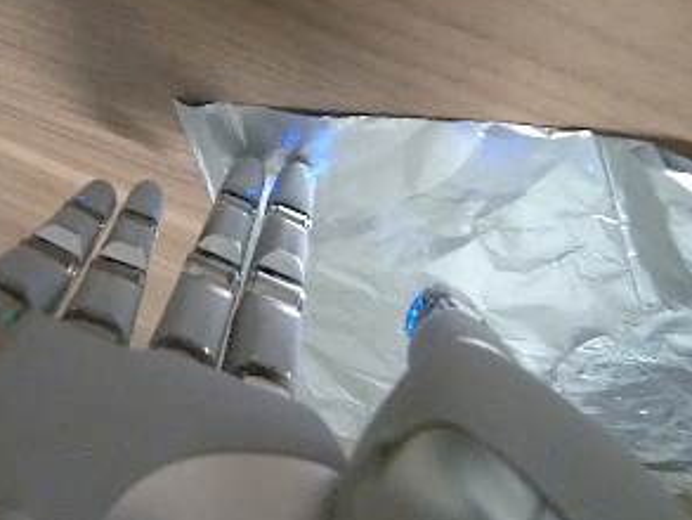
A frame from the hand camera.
Along the optical axis, the surface at (579,369) is offset behind the surface at (171,140) by 3 centimeters.
The distance from the camera to the surface at (572,46) is 14 centimeters.
The estimated distance from the surface at (88,152) to the surface at (579,369) is 22 centimeters.
